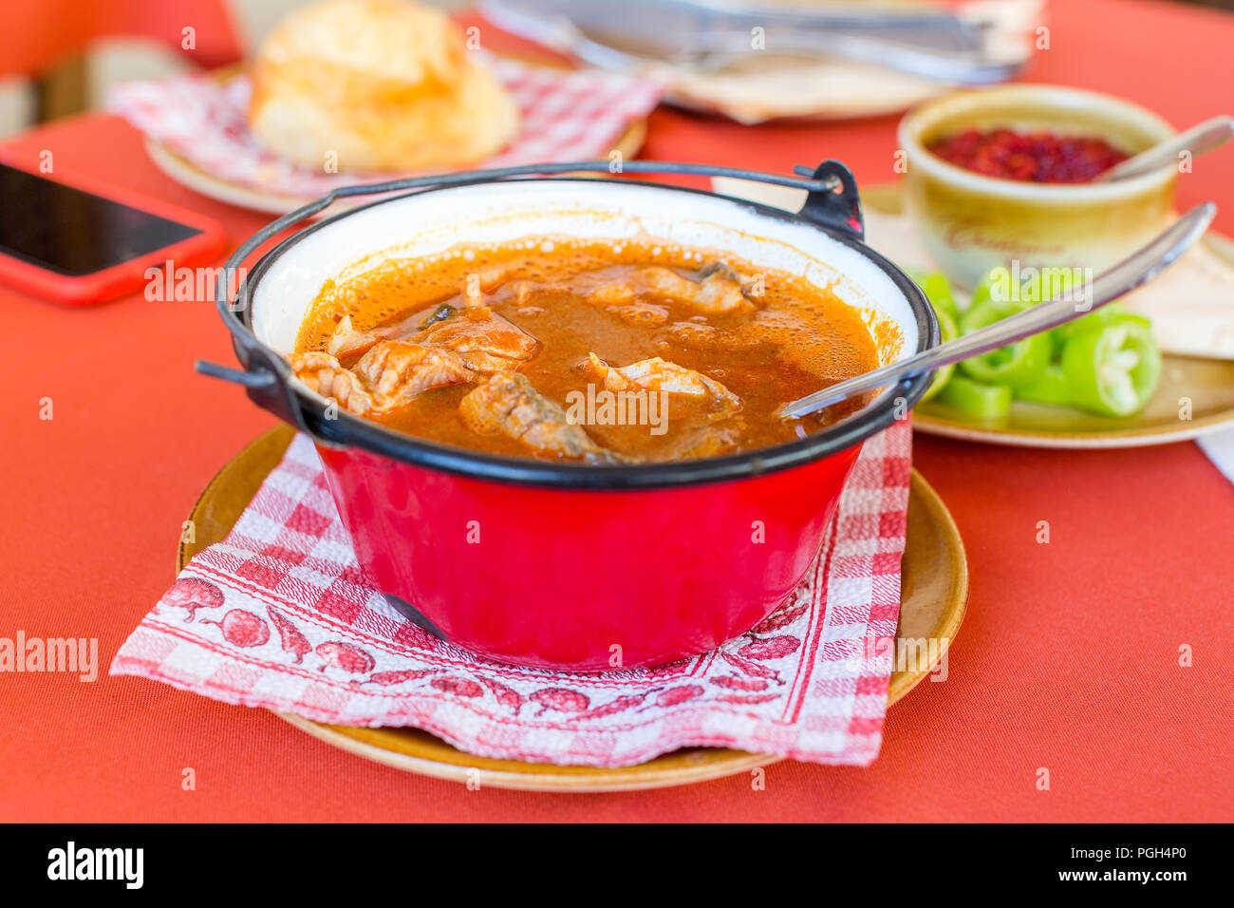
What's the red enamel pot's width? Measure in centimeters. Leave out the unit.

18

